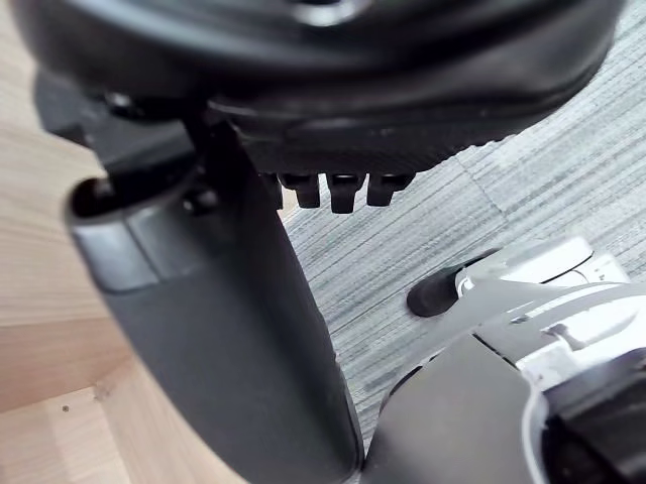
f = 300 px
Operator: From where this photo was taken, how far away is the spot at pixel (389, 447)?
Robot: 9 cm
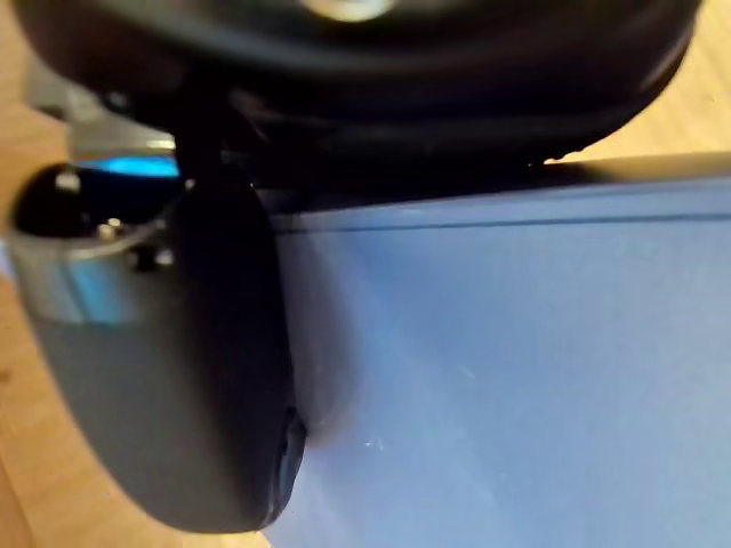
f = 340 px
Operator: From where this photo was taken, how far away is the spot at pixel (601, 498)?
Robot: 6 cm
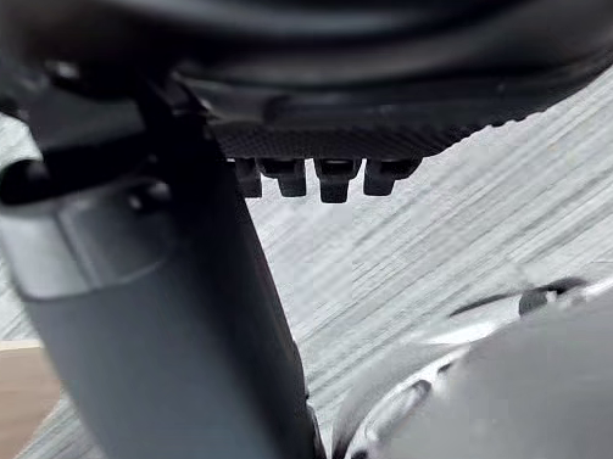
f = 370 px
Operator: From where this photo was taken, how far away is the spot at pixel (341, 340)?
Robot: 59 cm
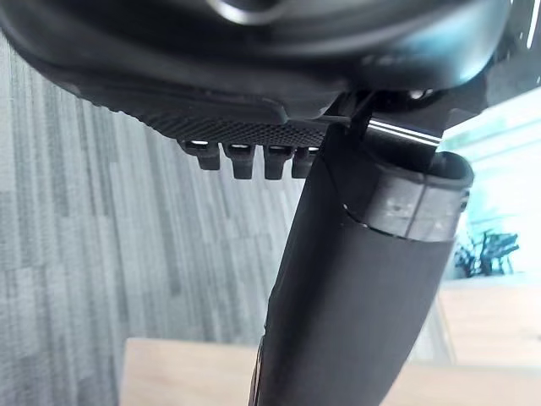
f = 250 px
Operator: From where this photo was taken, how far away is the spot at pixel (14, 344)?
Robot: 44 cm
